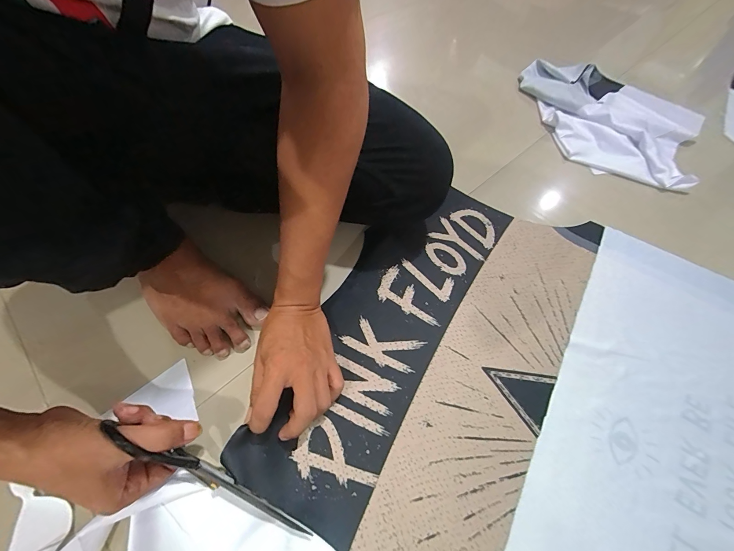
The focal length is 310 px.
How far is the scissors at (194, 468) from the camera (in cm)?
30.8
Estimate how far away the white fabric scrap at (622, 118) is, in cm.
68.2
